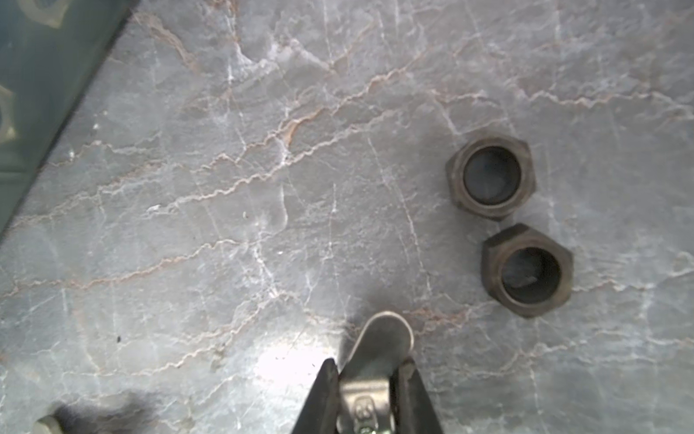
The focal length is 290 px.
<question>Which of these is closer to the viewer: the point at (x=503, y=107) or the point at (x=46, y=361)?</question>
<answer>the point at (x=503, y=107)</answer>
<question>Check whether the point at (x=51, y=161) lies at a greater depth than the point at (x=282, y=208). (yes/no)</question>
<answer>yes</answer>
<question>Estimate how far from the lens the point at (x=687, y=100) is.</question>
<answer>approximately 0.070 metres</answer>
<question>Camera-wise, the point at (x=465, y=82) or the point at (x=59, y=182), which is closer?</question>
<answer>the point at (x=465, y=82)</answer>
